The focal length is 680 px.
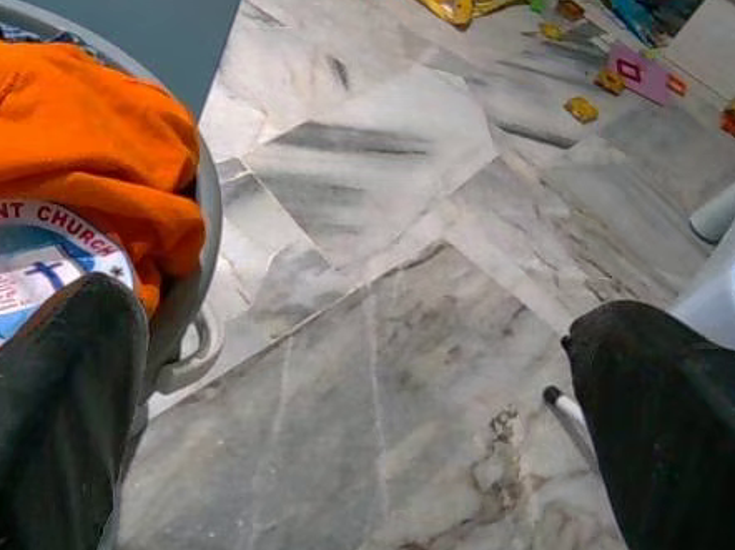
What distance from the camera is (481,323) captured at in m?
1.160

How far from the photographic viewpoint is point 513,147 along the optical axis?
1.509 metres

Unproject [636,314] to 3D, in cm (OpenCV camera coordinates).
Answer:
(3.6, 0.6, 9.5)

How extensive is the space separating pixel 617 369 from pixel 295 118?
4.223 feet

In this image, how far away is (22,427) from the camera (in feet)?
0.198

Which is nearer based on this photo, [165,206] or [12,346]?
[12,346]

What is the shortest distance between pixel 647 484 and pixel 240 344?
3.013ft

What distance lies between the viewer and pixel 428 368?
1065mm

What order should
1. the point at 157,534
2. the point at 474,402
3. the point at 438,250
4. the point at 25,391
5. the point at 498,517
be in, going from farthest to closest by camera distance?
the point at 438,250 > the point at 474,402 > the point at 498,517 > the point at 157,534 > the point at 25,391

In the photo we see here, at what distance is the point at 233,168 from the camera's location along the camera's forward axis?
46.80 inches

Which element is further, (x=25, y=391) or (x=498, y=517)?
(x=498, y=517)

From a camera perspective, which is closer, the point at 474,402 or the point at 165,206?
the point at 165,206

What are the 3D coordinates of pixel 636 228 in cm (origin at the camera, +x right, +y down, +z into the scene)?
(55.5, -9.4, 147.2)

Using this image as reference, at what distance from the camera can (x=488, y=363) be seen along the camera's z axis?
3.643ft

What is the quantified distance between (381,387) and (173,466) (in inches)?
13.09

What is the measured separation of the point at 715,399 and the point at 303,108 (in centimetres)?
133.6

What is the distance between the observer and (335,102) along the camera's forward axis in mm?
1398

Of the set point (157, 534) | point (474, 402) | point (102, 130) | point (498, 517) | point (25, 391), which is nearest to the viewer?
point (25, 391)

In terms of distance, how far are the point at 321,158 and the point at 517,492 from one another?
26.90 inches

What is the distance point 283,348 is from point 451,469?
30.0 centimetres

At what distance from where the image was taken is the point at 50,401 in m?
0.065

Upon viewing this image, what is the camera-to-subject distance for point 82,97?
0.263 metres

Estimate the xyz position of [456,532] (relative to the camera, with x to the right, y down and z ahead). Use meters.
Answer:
(0.119, 0.351, 0.908)
